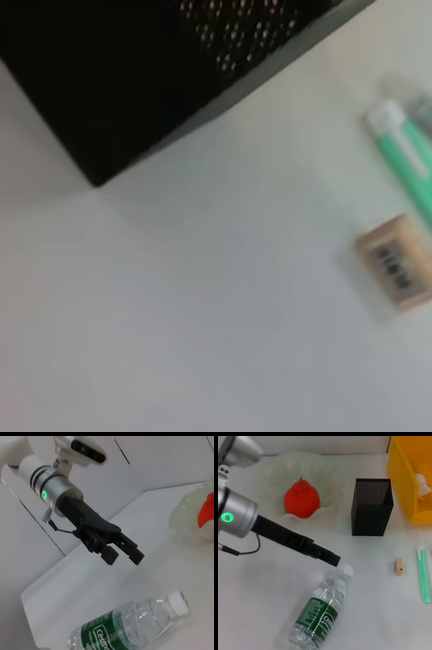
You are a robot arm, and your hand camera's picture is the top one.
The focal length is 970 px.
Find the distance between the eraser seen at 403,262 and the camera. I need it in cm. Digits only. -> 35.7
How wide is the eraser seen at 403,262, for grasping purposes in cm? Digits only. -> 2.5
